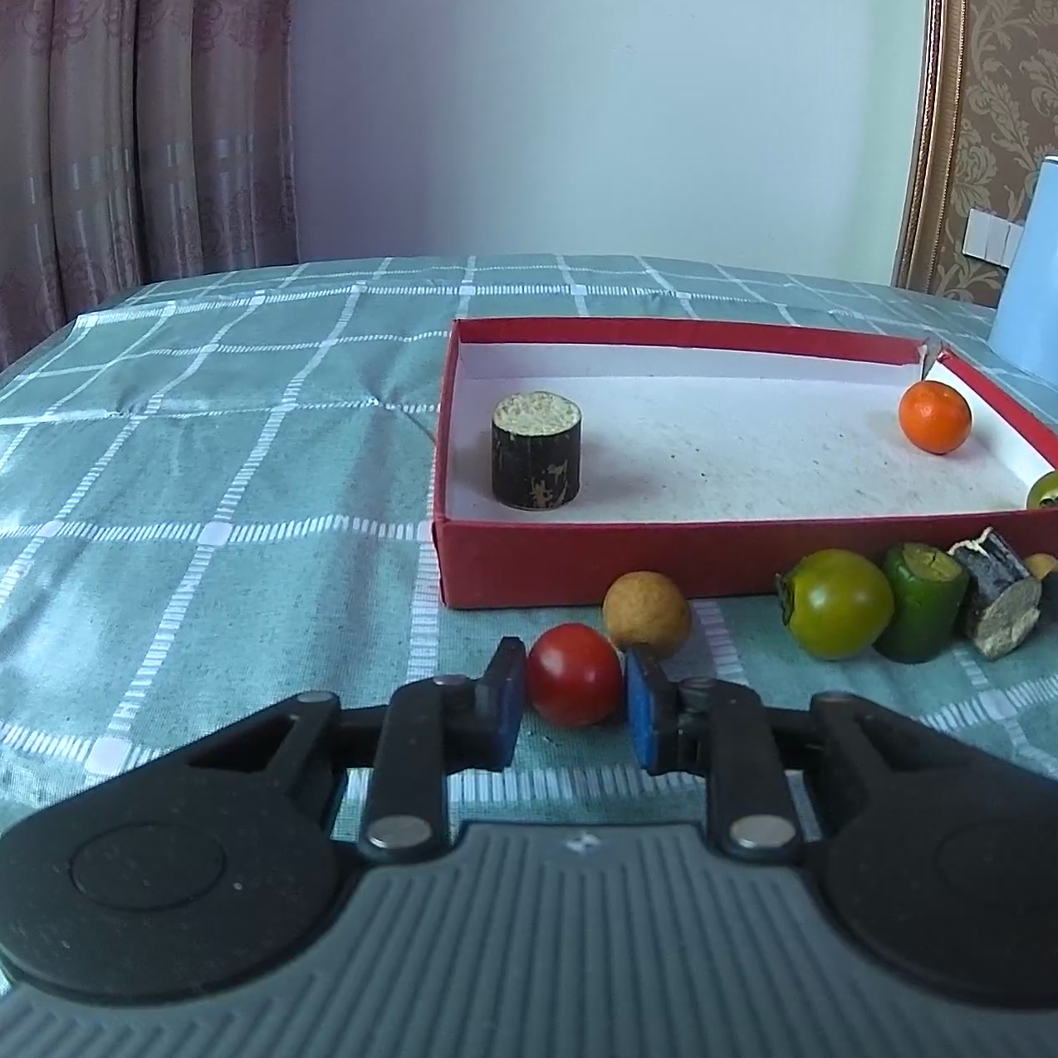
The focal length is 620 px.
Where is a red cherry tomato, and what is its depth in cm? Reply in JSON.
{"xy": [575, 674], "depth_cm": 14.2}
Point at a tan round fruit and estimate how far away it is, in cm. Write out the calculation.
Position in the image: (648, 610)
Endpoints: (603, 603), (691, 621)
Apparent size = √((691 − 603)² + (621 − 603)²) = 90 px
Physical size ≈ 2.6 cm
Depth = focal length × physical size ÷ apparent size = 620 × 2.6 ÷ 90 = 17.9 cm
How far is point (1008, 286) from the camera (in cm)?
51.1
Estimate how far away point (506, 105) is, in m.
0.998
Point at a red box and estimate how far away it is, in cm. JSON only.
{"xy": [766, 552], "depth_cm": 19.0}
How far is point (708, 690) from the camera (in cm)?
10.4
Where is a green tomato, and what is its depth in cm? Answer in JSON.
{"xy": [839, 604], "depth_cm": 17.0}
